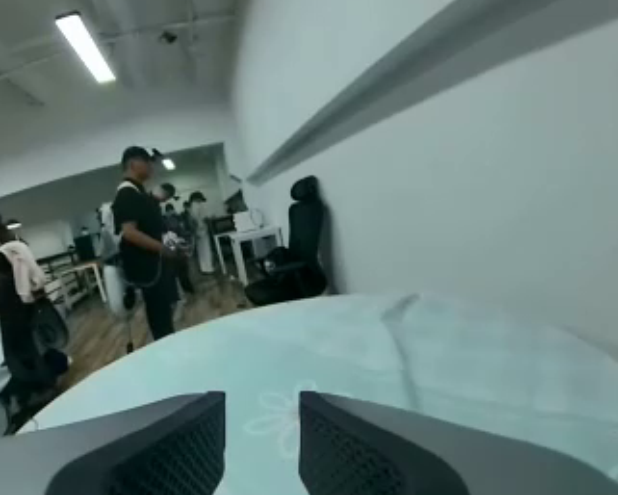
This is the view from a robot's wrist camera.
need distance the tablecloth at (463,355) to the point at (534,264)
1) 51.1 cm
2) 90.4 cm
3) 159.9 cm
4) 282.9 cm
1
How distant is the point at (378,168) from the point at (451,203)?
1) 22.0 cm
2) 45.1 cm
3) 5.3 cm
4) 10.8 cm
2
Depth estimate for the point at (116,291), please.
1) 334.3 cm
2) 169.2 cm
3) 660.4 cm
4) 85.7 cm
2
